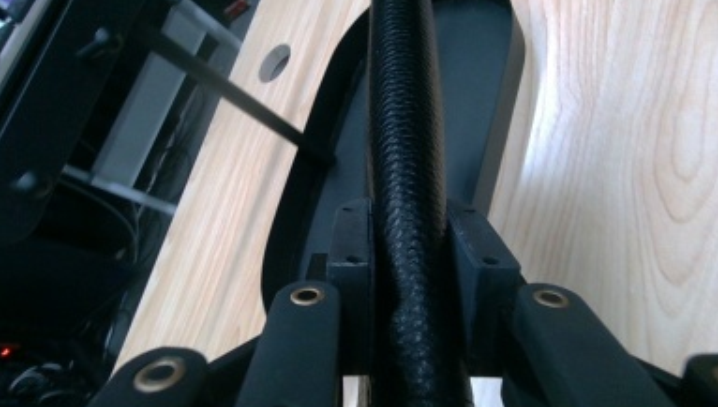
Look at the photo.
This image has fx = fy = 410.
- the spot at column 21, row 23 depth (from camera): 18.8 cm
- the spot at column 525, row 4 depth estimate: 28.6 cm
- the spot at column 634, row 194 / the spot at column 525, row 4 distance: 16.0 cm
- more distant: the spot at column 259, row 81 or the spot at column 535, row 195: the spot at column 259, row 81
